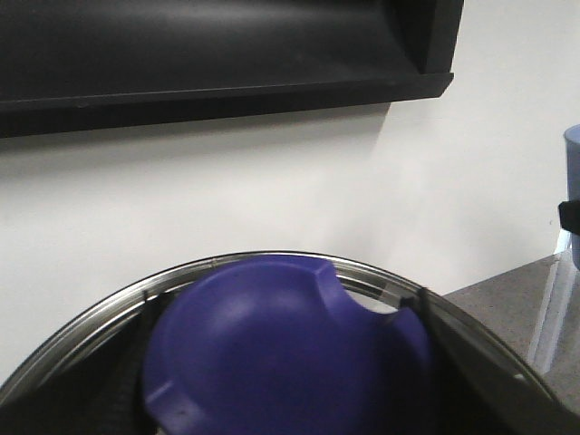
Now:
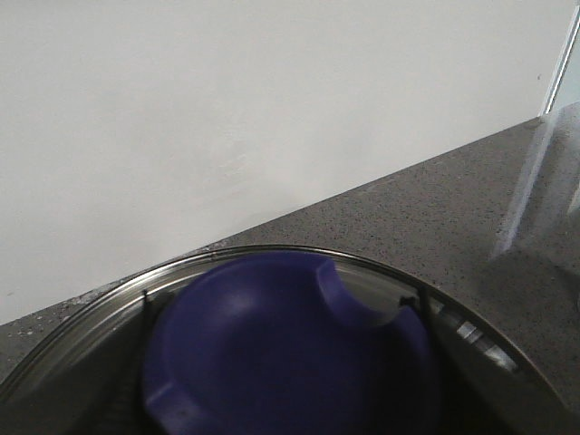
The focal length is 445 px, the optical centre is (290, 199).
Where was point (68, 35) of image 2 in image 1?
[204, 212]
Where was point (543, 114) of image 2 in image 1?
[558, 252]
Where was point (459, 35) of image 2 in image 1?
[477, 194]
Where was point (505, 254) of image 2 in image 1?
hidden
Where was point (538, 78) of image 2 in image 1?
[550, 222]
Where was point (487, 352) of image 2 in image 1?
on the gripper
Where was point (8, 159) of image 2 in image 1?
hidden
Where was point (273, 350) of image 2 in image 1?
moved
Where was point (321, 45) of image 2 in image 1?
[368, 207]
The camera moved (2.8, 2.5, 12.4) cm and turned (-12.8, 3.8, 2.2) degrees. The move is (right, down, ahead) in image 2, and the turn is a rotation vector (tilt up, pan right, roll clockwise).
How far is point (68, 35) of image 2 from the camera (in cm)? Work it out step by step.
Match in image 1: (204, 212)
Lens distortion: small
With the camera's turn undone = (204, 212) rotated by (12.8, -3.8, -2.2) degrees = (170, 115)
Shift in x = 170 - 68 = 102 px
Pixels from centre = 170 - 290 = -120 px
Depth = (focal length · move right - pixels from centre · move ahead) / shift = (445 · 2.8 - (-120) · 12.4) / 102 = (1246 - (-1488)) / 102 = 2734 / 102 = 26.8 cm
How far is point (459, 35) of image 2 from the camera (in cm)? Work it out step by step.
Match in image 1: (477, 194)
Lens distortion: small
With the camera's turn undone = (477, 194) rotated by (12.8, -3.8, -2.2) degrees = (446, 87)
Shift in y = 87 - 35 = 52 px
Pixels from centre = 87 - 199 = -112 px
Depth = (focal length · move down - pixels from centre · move ahead) / shift = (445 · 2.5 - (-112) · 12.4) / 52 = (1112.5 - (-1388.8)) / 52 = 2501.3 / 52 = 48.1 cm
